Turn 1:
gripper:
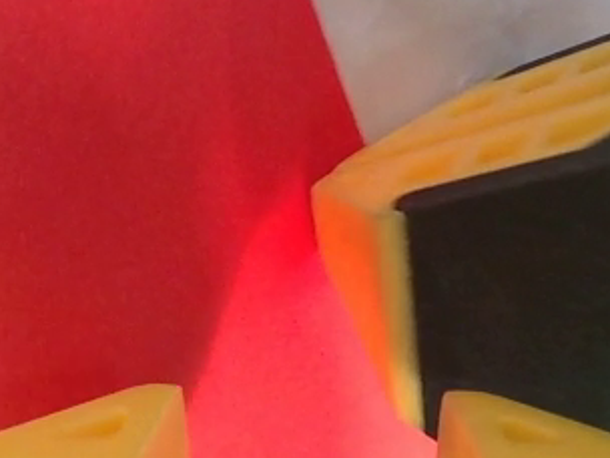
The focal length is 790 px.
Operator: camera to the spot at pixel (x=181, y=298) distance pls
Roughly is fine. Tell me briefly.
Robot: Somewhere near 14 cm.
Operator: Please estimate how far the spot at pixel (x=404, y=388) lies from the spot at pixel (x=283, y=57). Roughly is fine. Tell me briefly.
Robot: Roughly 6 cm.
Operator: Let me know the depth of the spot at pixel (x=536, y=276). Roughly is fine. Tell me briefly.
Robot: 9 cm from the camera.
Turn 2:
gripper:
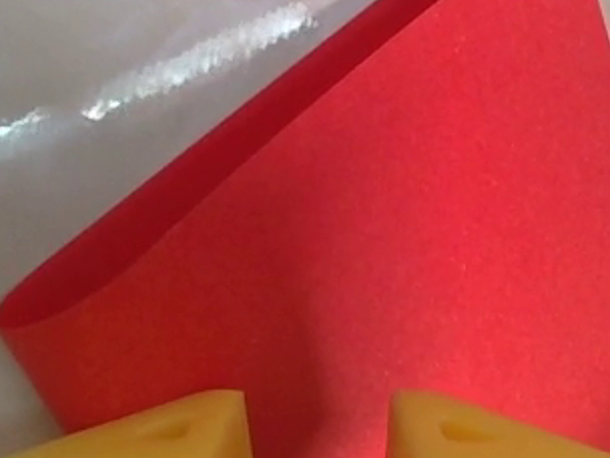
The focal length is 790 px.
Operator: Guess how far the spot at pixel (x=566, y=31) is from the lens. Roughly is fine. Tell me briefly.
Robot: Estimated at 12 cm.
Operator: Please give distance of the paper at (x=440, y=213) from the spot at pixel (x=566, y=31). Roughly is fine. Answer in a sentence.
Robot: It comes to 4 cm.
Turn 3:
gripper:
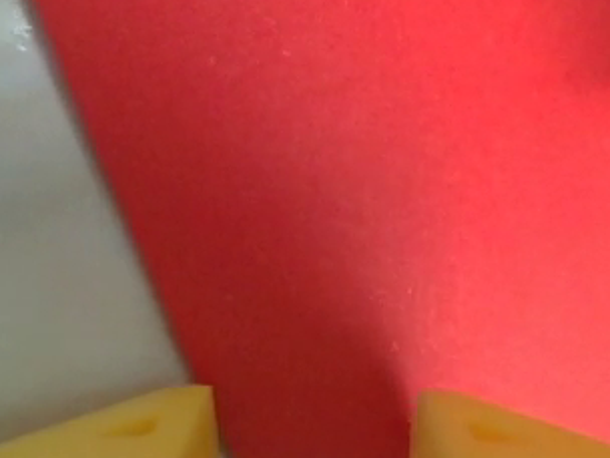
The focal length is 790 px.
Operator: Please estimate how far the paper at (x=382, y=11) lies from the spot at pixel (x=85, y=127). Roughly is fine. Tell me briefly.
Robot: Best guess: 4 cm.
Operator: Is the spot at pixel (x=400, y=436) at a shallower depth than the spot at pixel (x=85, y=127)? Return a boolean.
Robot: false
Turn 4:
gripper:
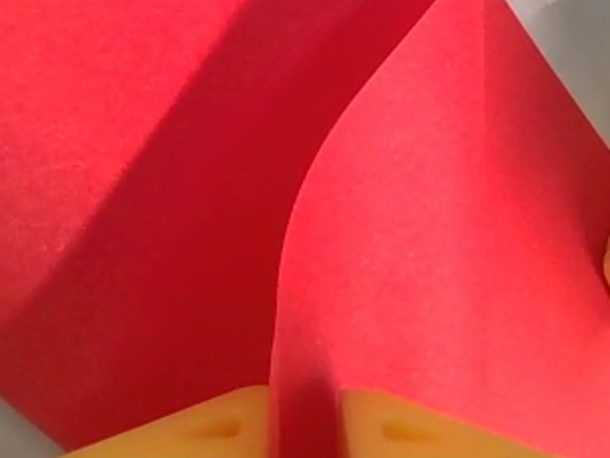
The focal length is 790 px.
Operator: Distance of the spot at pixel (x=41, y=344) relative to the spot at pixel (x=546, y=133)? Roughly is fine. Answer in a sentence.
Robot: My estimate is 9 cm.
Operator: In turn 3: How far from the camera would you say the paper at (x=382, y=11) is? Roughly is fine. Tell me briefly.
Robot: Roughly 9 cm.
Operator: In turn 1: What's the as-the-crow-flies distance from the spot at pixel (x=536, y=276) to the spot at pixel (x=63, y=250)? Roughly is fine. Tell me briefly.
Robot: Straight line: 7 cm.
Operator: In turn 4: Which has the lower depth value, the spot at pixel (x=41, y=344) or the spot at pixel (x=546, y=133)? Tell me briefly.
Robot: Looks like the spot at pixel (x=41, y=344).
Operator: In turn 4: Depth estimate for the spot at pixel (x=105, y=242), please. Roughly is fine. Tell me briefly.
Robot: Around 10 cm.
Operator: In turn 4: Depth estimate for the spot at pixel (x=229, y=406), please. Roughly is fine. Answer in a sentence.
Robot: It's roughly 9 cm from the lens.
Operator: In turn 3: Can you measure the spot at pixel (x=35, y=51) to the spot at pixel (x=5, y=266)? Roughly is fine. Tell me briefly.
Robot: About 2 cm.
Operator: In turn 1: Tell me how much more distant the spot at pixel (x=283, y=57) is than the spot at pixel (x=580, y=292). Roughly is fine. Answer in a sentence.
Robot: The spot at pixel (x=283, y=57) sits 5 cm further back.
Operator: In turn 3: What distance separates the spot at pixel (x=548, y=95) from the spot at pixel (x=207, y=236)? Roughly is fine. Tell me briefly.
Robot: About 5 cm.
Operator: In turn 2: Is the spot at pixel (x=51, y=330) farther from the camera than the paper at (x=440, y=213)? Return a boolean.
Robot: false
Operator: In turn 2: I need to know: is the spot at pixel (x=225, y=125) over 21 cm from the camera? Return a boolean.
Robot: false
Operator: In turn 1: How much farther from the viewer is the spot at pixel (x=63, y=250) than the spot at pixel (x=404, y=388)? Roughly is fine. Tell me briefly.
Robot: 2 cm behind.
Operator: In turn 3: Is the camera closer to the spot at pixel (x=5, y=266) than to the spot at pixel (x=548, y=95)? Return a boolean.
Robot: true
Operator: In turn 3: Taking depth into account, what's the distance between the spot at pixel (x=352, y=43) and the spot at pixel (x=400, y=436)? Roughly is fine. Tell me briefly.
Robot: Roughly 5 cm in a straight line.
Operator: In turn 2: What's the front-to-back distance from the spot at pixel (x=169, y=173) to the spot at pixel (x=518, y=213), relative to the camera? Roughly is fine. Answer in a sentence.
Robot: The spot at pixel (x=518, y=213) sits 3 cm further back.
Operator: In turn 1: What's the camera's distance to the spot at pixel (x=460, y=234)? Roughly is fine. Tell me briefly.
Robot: 9 cm, roughly.
